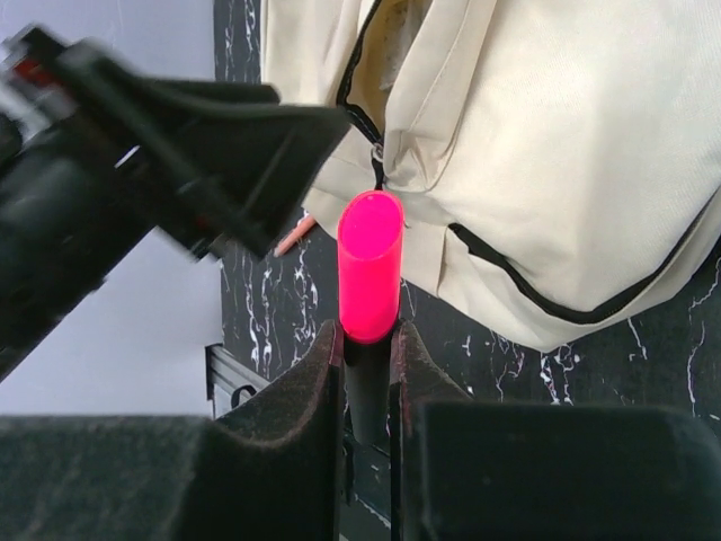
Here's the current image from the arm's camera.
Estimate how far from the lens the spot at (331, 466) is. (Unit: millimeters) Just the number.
90

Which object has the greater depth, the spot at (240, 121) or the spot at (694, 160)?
spot at (240, 121)

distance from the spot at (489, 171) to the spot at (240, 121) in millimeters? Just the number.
138

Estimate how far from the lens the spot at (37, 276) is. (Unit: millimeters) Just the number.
197

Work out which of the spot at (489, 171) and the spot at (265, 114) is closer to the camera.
spot at (265, 114)

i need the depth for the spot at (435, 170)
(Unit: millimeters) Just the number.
291

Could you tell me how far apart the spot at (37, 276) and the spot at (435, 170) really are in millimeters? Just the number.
204

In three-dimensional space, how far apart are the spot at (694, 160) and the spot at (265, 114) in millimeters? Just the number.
164

